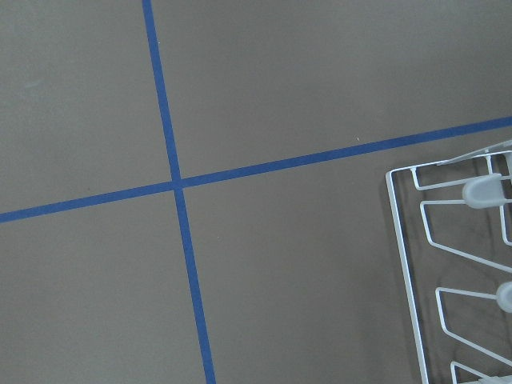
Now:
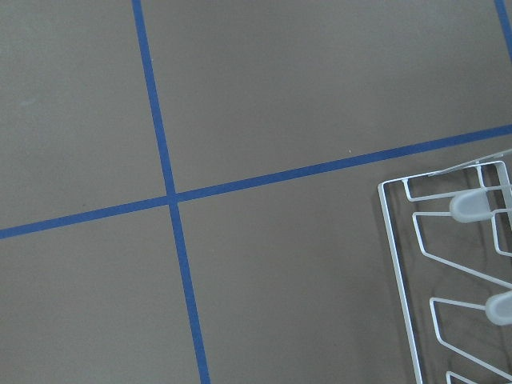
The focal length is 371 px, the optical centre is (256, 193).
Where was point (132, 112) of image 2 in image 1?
[138, 96]
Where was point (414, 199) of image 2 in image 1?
[421, 188]
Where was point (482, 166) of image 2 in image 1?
[492, 156]
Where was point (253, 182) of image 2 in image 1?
[259, 168]
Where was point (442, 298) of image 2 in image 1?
[448, 287]
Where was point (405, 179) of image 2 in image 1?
[413, 168]
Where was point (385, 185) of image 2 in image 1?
[393, 173]
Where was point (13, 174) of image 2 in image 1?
[17, 157]
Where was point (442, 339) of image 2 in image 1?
[447, 329]
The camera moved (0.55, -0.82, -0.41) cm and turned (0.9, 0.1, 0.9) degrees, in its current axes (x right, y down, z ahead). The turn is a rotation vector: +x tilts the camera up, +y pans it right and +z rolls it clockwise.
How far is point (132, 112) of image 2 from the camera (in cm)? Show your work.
In image 1: (138, 96)
Lens distortion: small
With the camera's turn undone = (138, 96) rotated by (-0.9, -0.1, -0.9) degrees = (136, 104)
Shift in y = 104 - 112 = -8 px, too small to triangulate
Estimated depth ~ 41.7 cm
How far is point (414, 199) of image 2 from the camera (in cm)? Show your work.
In image 1: (421, 188)
Lens distortion: small
With the camera's turn undone = (421, 188) rotated by (-0.9, -0.1, -0.9) degrees = (420, 191)
Shift in y = 191 - 199 = -8 px, too small to triangulate
Estimated depth ~ 39.4 cm
